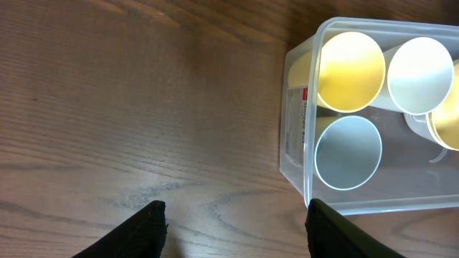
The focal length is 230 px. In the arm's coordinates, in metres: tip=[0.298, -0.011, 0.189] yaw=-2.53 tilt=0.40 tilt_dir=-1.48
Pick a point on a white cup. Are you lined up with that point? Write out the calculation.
White cup: at (419, 68)
Where the gripper would land: (198, 138)
Gap right in the picture ≈ 0.226 m
Gap up in the picture ≈ 0.082 m
Picture right, in the arm's axes = (cos(yaw), sin(yaw)) = (cos(-2.53), sin(-2.53)) = (-0.819, -0.574)
Picture up, in the arm's axes = (-sin(yaw), cos(yaw)) = (0.574, -0.819)
Move = gap right * picture right + gap up * picture up = 0.226 * (-0.819, -0.574) + 0.082 * (0.574, -0.819) = (-0.138, -0.197) m
Goal = tip + move = (0.298, -0.011) + (-0.138, -0.197) = (0.160, -0.208) m
Length of the move = sqrt((-0.138)^2 + (-0.197)^2) = 0.241 m
Lined up (within 0.02 m)? 0.241 >= 0.02, so no
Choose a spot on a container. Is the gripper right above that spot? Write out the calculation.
Container: at (413, 183)
Where the gripper would land: (198, 138)
Gap right in the picture ≈ 0.339 m
Gap up in the picture ≈ -0.080 m
Picture right, in the arm's axes = (cos(yaw), sin(yaw)) = (cos(-2.53), sin(-2.53)) = (-0.819, -0.574)
Picture up, in the arm's axes = (-sin(yaw), cos(yaw)) = (0.574, -0.819)
Move = gap right * picture right + gap up * picture up = 0.339 * (-0.819, -0.574) + (-0.080) * (0.574, -0.819) = (-0.324, -0.129) m
Goal = tip + move = (0.298, -0.011) + (-0.324, -0.129) = (-0.026, -0.140) m
Length of the move = sqrt((-0.324)^2 + (-0.129)^2) = 0.349 m
Lined up (within 0.02 m)? 0.349 >= 0.02, so no
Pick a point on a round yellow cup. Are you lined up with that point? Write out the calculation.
Round yellow cup: at (353, 64)
Where the gripper would land: (198, 138)
Gap right in the picture ≈ 0.165 m
Gap up in the picture ≈ 0.088 m
Picture right, in the arm's axes = (cos(yaw), sin(yaw)) = (cos(-2.53), sin(-2.53)) = (-0.819, -0.574)
Picture up, in the arm's axes = (-sin(yaw), cos(yaw)) = (0.574, -0.819)
Move = gap right * picture right + gap up * picture up = 0.165 * (-0.819, -0.574) + 0.088 * (0.574, -0.819) = (-0.085, -0.167) m
Goal = tip + move = (0.298, -0.011) + (-0.085, -0.167) = (0.213, -0.178) m
Length of the move = sqrt((-0.085)^2 + (-0.167)^2) = 0.187 m
Lined up (within 0.02 m)? 0.187 >= 0.02, so no
